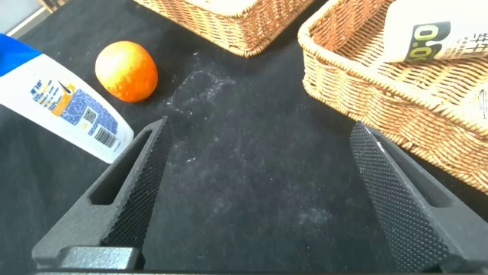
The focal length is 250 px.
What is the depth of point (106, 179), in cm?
8.6
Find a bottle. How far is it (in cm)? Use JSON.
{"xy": [44, 92], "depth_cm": 21.8}
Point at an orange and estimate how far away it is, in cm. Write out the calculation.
Position in the image: (126, 71)
Opposite edges: (108, 90), (147, 52)
Size in the image = √((147 - 108)² + (90 - 52)²) = 54 px
True size ≈ 7.0 cm
Depth = focal length · true size / size in the image = 250 · 7.0 / 54 = 32.4 cm
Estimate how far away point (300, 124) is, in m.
0.261
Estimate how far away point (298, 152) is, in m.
0.245
